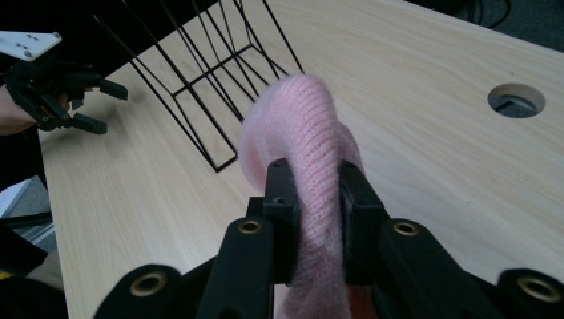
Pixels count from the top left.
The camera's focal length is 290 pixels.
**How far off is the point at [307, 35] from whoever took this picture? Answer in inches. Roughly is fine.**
about 18 inches

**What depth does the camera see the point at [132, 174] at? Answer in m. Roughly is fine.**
about 0.40 metres

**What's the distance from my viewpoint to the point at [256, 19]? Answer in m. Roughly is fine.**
about 0.53 metres

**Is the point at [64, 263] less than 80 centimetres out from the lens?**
yep

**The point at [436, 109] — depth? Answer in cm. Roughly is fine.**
about 33 centimetres

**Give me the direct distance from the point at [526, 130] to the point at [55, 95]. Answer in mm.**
about 597 millimetres

